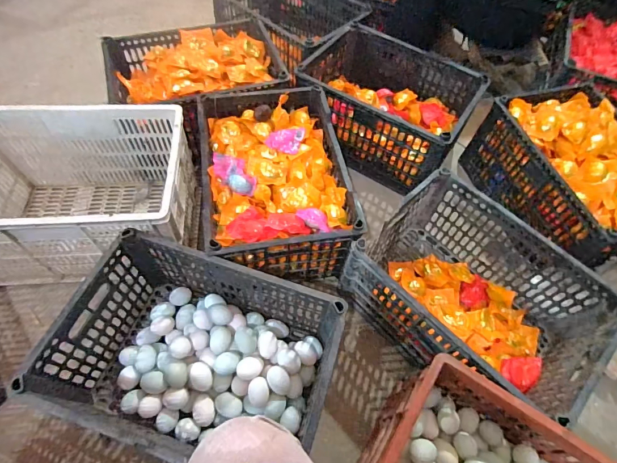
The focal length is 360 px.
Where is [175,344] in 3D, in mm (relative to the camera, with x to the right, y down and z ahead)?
(-249, 213, 671)

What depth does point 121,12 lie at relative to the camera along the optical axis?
1.49 m

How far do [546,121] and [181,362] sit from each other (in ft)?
3.28

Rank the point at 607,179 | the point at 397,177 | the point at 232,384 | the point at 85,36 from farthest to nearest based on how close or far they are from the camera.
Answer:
the point at 85,36 > the point at 397,177 > the point at 607,179 > the point at 232,384

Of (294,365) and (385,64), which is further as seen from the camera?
(385,64)

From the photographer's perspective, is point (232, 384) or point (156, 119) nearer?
point (232, 384)

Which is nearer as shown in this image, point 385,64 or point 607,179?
point 607,179

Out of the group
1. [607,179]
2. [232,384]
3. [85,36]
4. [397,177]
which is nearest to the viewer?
[232,384]

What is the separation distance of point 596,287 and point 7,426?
1.16 m

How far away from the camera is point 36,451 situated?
2.231 ft

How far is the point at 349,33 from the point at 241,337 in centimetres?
91.1

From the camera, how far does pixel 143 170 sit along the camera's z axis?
0.96 meters

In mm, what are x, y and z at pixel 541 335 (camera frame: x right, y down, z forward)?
(539, 240, 821)

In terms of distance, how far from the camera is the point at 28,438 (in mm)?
691

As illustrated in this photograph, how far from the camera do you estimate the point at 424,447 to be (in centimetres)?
57.4

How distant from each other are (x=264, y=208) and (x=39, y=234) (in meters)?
0.45

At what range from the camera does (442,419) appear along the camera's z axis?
604 millimetres

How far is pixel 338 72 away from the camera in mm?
1147

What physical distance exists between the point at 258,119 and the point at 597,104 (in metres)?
0.91

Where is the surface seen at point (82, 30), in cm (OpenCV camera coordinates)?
(-85.1, -75.6, 135.0)

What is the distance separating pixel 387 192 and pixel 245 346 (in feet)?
1.94

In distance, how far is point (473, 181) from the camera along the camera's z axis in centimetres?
108.3

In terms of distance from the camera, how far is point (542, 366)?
73.1 cm
